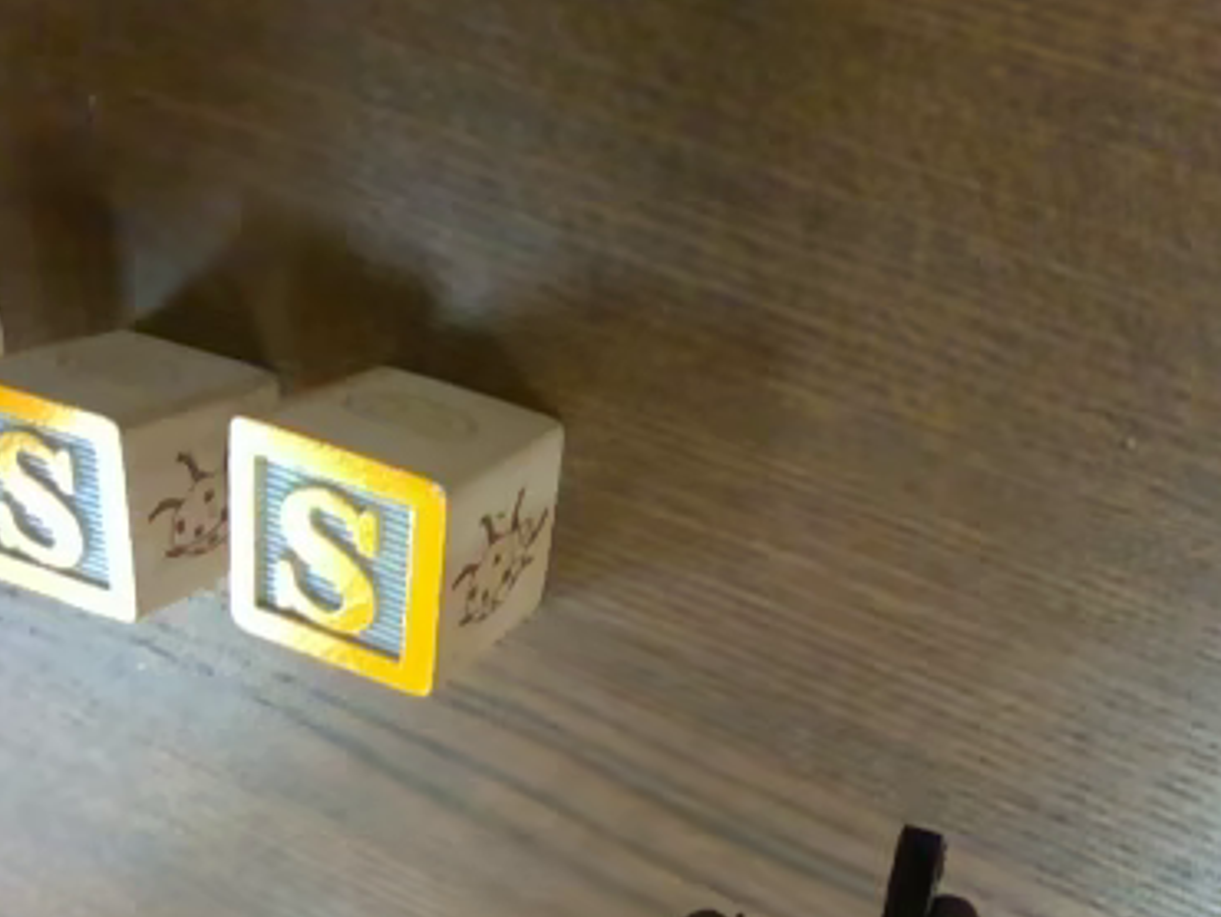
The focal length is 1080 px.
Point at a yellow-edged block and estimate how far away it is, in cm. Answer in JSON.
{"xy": [90, 417], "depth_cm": 13.6}
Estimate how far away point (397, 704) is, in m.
0.181
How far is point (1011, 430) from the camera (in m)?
0.134
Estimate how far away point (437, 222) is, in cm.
14.6
